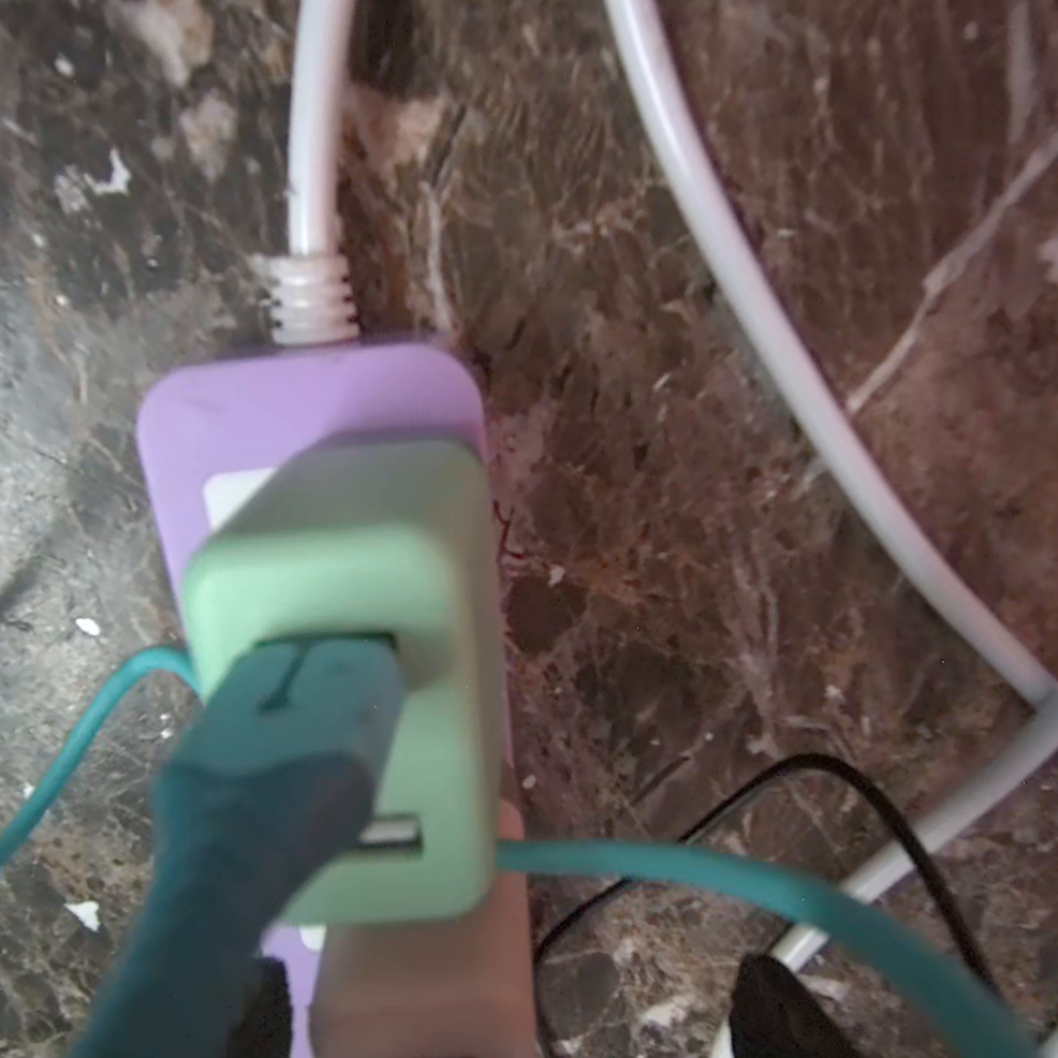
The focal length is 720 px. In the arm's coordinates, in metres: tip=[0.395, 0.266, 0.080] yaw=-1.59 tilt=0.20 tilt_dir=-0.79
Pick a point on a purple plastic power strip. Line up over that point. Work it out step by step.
Purple plastic power strip: pixel (231, 415)
Where the gripper would land: (508, 991)
Gap right in the image ≈ -0.035 m
Gap up in the image ≈ 0.067 m
Image right, in the arm's axes = (cos(yaw), sin(yaw)) = (cos(-1.59), sin(-1.59)) = (-0.019, -1.000)
Image up, in the arm's axes = (-sin(yaw), cos(yaw)) = (1.000, -0.019)
Move = gap right × image right + gap up × image up = -0.035 × (-0.019, -1.000) + 0.067 × (1.000, -0.019) = (0.068, 0.034) m
New position = tip + move = (0.395, 0.266) + (0.068, 0.034) = (0.463, 0.300) m
Length of the move = √(0.068² + 0.034²) = 0.076 m
Lined up before the move (within 0.02 m)? 0.076 ≥ 0.02, so no
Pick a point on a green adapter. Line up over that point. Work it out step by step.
Green adapter: pixel (353, 549)
Where the gripper would land: (508, 991)
Gap right in the image ≈ -0.015 m
Gap up in the image ≈ 0.062 m
Image right, in the arm's axes = (cos(yaw), sin(yaw)) = (cos(-1.59), sin(-1.59)) = (-0.019, -1.000)
Image up, in the arm's axes = (-sin(yaw), cos(yaw)) = (1.000, -0.019)
Move = gap right × image right + gap up × image up = -0.015 × (-0.019, -1.000) + 0.062 × (1.000, -0.019) = (0.062, 0.014) m
New position = tip + move = (0.395, 0.266) + (0.062, 0.014) = (0.457, 0.280) m
Length of the move = √(0.062² + 0.014²) = 0.064 m
Lined up before the move (within 0.02 m)? 0.064 ≥ 0.02, so no
